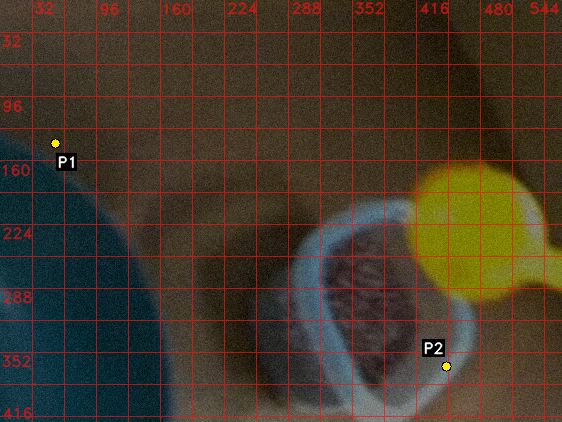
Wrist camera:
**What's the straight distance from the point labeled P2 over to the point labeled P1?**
approx. 279 millimeters

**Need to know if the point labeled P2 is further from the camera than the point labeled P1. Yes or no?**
yes

